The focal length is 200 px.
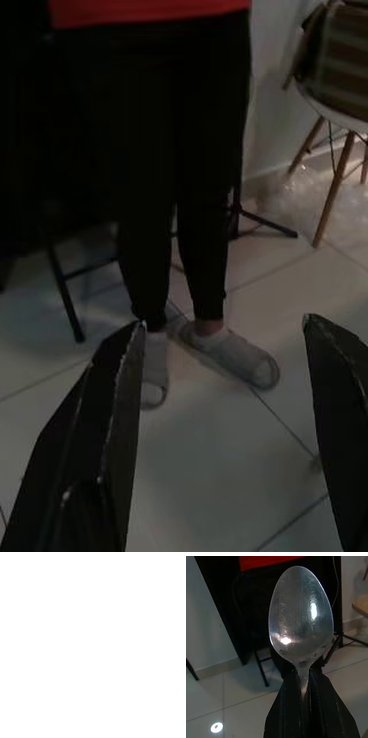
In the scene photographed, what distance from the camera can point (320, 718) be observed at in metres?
0.069

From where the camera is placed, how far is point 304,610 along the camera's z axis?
0.118 m

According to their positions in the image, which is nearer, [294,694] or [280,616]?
[294,694]

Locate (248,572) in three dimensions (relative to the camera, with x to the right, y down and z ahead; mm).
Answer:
(-117, -307, 829)

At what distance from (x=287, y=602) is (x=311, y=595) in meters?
0.015

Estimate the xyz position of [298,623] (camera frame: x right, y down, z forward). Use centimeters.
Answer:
(1.3, -1.4, 11.6)

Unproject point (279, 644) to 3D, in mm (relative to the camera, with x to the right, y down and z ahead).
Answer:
(2, -1, 116)

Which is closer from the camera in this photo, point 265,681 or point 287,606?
point 287,606

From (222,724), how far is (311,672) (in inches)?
43.19

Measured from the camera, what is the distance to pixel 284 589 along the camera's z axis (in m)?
0.125

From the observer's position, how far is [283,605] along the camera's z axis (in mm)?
121

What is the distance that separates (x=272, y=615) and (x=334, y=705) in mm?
70

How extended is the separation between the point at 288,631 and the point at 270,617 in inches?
0.70

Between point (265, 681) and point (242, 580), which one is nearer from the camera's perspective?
point (242, 580)

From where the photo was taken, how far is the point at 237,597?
94.9 centimetres

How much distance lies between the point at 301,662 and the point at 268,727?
0.152ft

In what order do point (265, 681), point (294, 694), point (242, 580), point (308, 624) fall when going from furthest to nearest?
point (265, 681) > point (242, 580) > point (308, 624) > point (294, 694)

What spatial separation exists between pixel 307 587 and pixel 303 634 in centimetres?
3.1

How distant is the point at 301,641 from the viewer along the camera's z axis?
112 millimetres

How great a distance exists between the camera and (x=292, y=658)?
11.1cm

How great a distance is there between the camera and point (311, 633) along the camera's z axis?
0.114 metres

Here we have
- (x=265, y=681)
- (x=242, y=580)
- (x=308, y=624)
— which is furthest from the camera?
(x=265, y=681)

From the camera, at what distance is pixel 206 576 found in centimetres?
105.1
